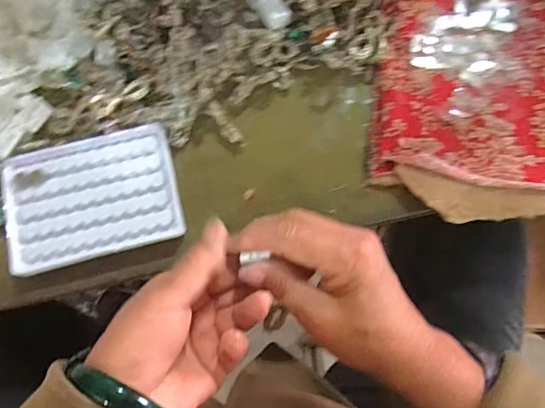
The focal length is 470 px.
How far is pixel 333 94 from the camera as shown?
1.292ft

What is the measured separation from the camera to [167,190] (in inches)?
14.61

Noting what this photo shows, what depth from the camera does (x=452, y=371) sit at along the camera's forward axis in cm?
27.6

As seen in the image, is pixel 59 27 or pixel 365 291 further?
pixel 59 27

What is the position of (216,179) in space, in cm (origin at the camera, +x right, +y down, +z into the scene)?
(-4.5, -2.0, 38.2)

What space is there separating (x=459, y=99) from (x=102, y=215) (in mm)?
301

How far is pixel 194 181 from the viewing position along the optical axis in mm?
378

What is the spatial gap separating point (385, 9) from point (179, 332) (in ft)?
0.970

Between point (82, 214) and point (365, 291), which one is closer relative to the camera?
point (365, 291)

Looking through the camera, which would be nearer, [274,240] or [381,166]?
[274,240]

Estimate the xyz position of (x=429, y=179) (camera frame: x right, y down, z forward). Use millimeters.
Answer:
(121, -19, 359)

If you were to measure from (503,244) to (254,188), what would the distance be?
0.767ft

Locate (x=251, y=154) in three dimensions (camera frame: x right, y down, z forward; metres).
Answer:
(-0.017, -0.042, 0.389)

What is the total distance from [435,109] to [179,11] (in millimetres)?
225

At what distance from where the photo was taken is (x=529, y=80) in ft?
1.230

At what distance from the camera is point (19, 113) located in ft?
1.232

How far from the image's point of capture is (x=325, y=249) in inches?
10.70

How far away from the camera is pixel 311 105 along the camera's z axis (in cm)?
39.3

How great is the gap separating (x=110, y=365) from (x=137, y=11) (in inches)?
11.15

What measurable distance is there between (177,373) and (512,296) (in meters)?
0.309

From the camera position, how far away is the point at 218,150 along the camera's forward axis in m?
0.389
